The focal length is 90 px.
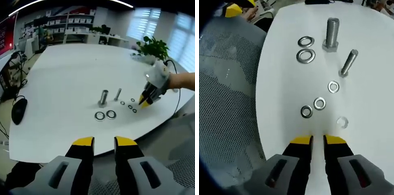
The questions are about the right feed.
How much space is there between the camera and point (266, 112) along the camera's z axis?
15.3 centimetres

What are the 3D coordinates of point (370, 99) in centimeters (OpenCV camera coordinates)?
(12.7, 0.4, 10.9)

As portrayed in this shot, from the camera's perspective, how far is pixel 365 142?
3.90 inches

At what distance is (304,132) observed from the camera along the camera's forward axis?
130 mm

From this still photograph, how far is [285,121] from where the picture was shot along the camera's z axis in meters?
0.141

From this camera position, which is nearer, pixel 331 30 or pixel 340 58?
pixel 331 30

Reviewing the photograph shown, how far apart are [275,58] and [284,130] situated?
145mm

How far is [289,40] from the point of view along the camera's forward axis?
6.78 inches

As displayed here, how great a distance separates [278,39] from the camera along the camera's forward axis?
0.183 meters

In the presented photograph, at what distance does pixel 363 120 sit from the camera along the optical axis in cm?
10.7

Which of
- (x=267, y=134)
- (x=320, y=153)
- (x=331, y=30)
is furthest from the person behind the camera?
(x=267, y=134)

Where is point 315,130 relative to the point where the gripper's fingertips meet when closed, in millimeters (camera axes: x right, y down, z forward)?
(-8, -4, 3)

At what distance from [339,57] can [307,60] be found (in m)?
0.060

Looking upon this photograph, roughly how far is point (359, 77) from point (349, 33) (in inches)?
5.12

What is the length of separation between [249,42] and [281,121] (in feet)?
0.810

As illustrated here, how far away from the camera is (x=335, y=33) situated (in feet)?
0.329

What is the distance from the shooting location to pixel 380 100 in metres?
0.102

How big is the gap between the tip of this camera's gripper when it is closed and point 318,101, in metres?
0.051

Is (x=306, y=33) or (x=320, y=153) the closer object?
(x=320, y=153)

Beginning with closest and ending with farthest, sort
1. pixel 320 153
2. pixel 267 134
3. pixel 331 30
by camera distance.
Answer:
pixel 331 30 → pixel 320 153 → pixel 267 134

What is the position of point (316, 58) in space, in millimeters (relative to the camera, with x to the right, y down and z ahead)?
(36, -73, 146)

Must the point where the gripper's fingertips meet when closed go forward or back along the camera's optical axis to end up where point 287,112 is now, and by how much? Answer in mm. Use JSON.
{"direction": "forward", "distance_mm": 20}

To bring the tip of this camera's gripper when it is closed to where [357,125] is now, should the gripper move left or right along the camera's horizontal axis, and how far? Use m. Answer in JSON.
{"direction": "right", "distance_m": 0.060}

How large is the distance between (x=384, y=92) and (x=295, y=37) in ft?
0.761

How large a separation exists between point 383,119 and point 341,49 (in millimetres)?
167

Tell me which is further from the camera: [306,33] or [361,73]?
[306,33]

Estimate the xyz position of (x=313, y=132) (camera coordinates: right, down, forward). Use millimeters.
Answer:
(25, 55, 126)
